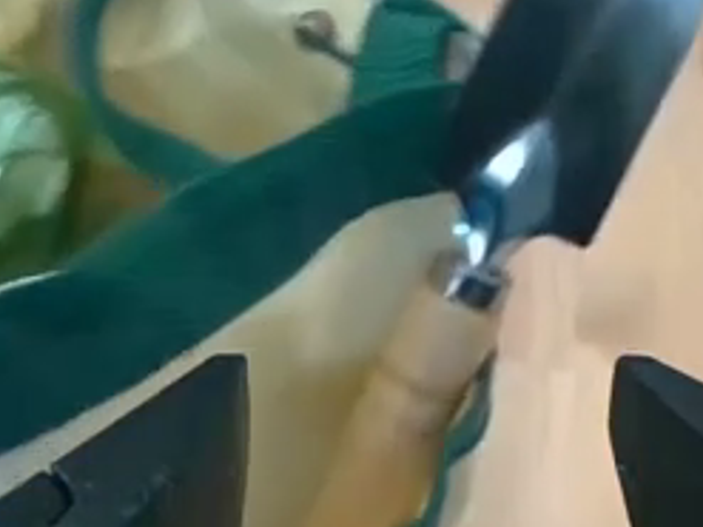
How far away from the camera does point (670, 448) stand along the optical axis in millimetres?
90

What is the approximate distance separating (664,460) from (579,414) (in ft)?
0.655

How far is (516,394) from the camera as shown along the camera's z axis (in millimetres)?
291

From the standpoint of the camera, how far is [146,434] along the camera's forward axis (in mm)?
82

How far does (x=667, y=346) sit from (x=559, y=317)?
36 mm

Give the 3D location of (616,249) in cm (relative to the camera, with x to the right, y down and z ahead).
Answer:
(9.6, -0.5, 33.4)

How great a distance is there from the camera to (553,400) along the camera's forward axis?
11.40 inches

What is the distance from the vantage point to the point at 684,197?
13.84 inches

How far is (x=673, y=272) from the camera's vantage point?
1.069ft

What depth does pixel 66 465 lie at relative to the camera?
76 millimetres

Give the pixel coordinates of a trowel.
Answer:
[570, 98]

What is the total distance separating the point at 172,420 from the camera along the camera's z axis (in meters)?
0.085

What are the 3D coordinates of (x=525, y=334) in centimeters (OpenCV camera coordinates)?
(5.8, 2.3, 30.8)
